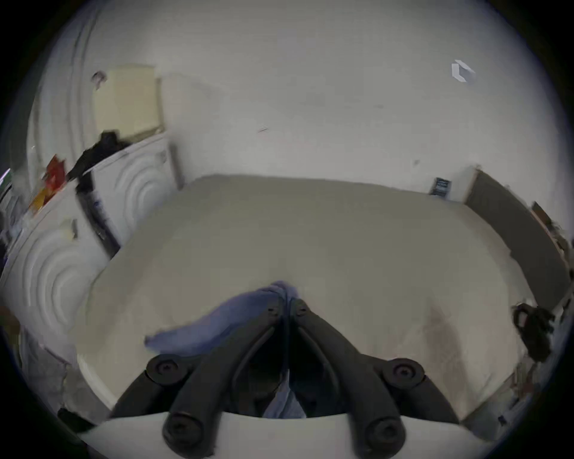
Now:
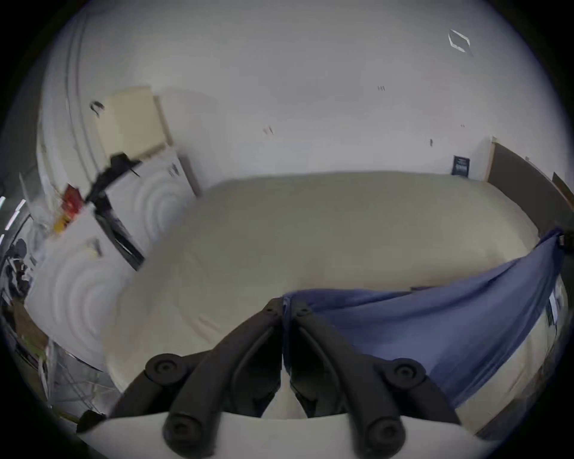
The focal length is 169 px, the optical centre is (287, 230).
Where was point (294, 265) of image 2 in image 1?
[277, 266]
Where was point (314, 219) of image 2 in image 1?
[298, 224]
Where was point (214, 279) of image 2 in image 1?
[195, 274]
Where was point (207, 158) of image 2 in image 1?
[196, 150]
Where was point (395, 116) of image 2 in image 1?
[387, 135]
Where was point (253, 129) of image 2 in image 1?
[248, 128]
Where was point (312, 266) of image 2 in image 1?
[295, 269]
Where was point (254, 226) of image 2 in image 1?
[238, 224]
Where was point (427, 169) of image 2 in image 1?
[409, 188]
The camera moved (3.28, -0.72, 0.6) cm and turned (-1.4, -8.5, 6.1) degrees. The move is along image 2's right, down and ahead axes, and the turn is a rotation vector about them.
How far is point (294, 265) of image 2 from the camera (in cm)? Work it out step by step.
Same point in image 1: (277, 266)
Lens distortion: small
Corrected for the turn = (277, 266) rotated by (1.4, 8.5, -6.1) degrees = (306, 261)
Shift in x = 306 - 294 = 12 px
Pixels from centre = 306 - 287 = 19 px
Depth = (focal length * move right - pixels from centre * move ahead) / shift = (169 * 3.28 - 19 * 0.6) / 12 = (554.32 - 11.4) / 12 = 542.92 / 12 = 45.2 cm
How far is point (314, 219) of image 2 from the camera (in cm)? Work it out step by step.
Same point in image 1: (298, 224)
Lens distortion: small
Corrected for the turn = (298, 224) rotated by (1.4, 8.5, -6.1) degrees = (323, 217)
Shift in x = 323 - 314 = 9 px, too small to triangulate
Depth: about 58.3 cm
